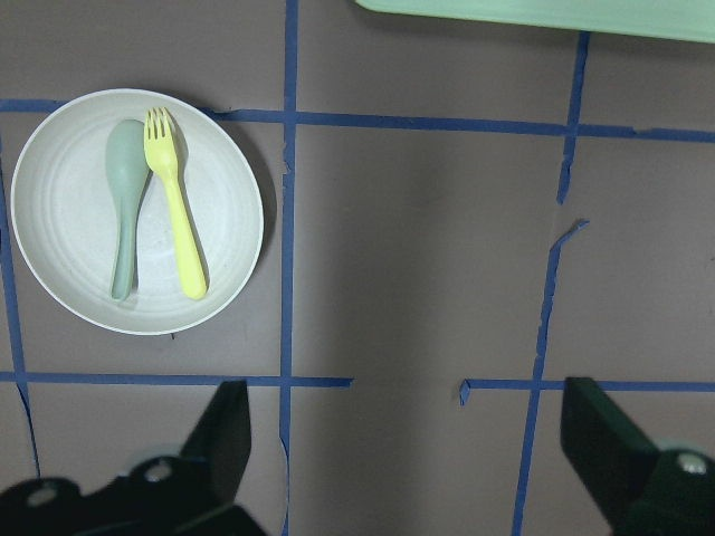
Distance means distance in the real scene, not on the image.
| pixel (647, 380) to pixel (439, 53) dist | 14.4 inches |
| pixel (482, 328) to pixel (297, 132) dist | 9.5 inches |
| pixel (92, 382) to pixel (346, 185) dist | 11.7 inches |
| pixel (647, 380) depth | 20.0 inches |
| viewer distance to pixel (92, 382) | 18.9 inches |
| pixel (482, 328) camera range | 19.2 inches |
